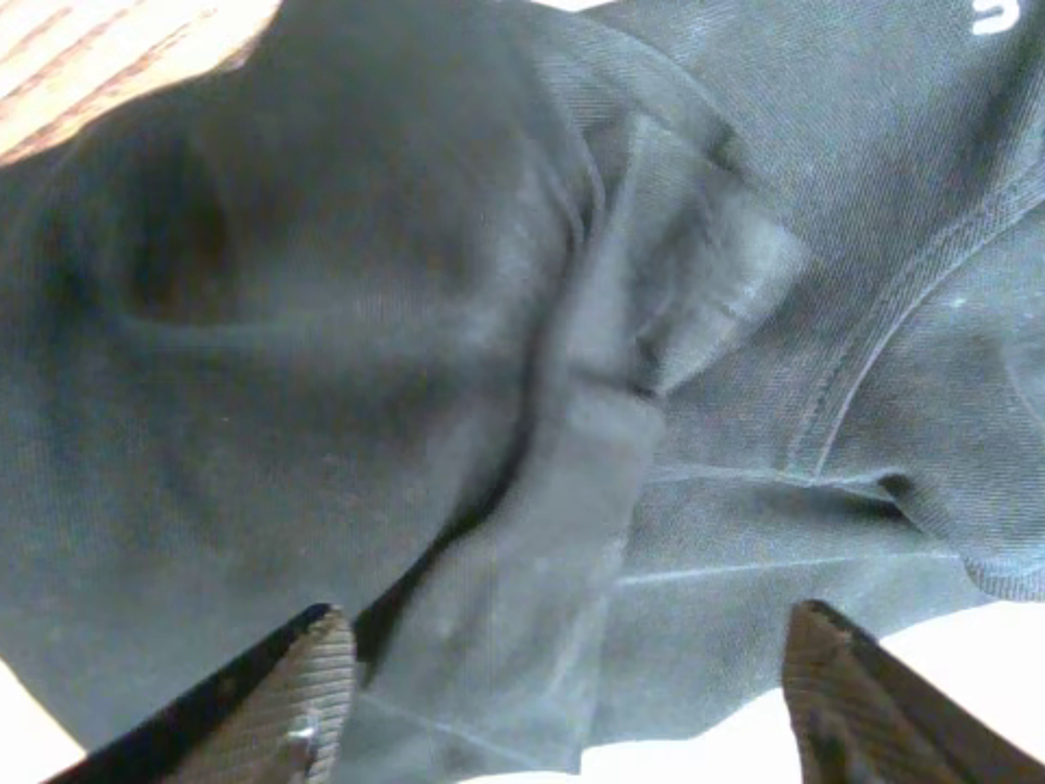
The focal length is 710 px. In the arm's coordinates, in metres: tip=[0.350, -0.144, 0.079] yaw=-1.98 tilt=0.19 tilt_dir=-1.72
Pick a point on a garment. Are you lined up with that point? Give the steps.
Garment: pixel (530, 327)
Spot straight below the gripper: (506, 417)
Offset right in the picture ≈ 0.006 m
Offset up in the picture ≈ 0.019 m
Picture right, in the arm's axes = (cos(yaw), sin(yaw)) = (cos(-1.98), sin(-1.98)) = (-0.398, -0.917)
Picture up, in the arm's axes = (-sin(yaw), cos(yaw)) = (0.917, -0.398)
Move = offset right * picture right + offset up * picture up = 0.006 * (-0.398, -0.917) + 0.019 * (0.917, -0.398) = (0.015, -0.013) m
Goal = tip + move = (0.350, -0.144) + (0.015, -0.013) = (0.365, -0.157) m
Length of the move = sqrt(0.015^2 + (-0.013)^2) = 0.01985 m
Lined up (within 0.02 m)? 0.01985 < 0.02, so yes
